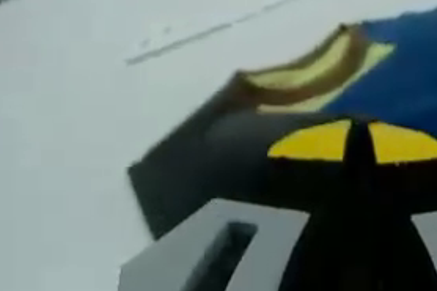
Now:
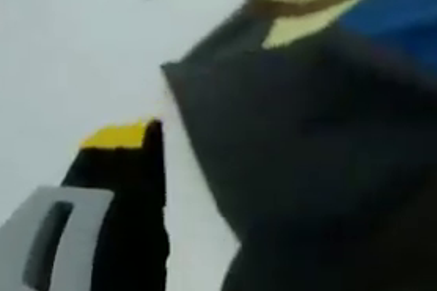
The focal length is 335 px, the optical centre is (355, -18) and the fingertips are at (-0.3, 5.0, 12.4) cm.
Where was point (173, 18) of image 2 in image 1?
[153, 92]
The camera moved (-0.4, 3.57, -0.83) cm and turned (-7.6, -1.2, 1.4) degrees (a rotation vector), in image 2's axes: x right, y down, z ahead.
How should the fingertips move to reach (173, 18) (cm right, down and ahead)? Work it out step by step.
In image 1: (153, 92)
Lens distortion: too large to triangulate
Depth by eye ≈ 29.0 cm
Right of the camera ≈ -17.7 cm
Down from the camera ≈ 3.5 cm
Offset = (right, down, depth) - fingertips = (-17.7, 3.5, 29.0) - (-0.3, 5.0, 12.4) = (-17.4, -1.5, 16.6) cm
Between the fingers? no
